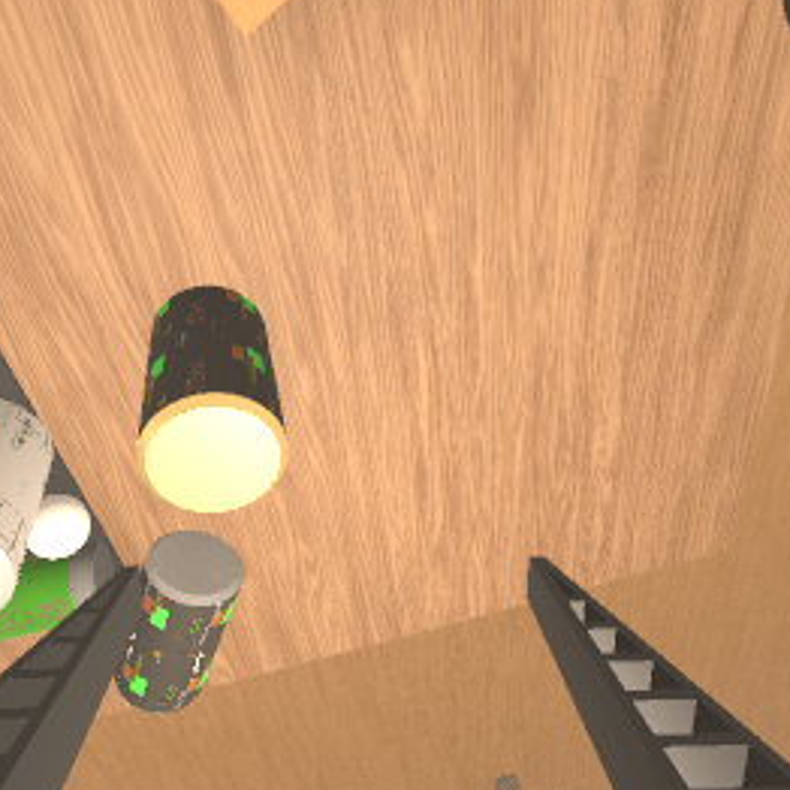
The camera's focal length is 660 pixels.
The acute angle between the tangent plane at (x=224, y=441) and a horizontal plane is 0 degrees.
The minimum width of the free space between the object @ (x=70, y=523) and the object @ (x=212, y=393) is 104 mm.
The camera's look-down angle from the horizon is 54 degrees.
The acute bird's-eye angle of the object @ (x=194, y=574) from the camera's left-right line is 68 degrees.
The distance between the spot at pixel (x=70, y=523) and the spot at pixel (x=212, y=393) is 188 mm.
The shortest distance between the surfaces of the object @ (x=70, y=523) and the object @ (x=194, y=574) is 39 mm.
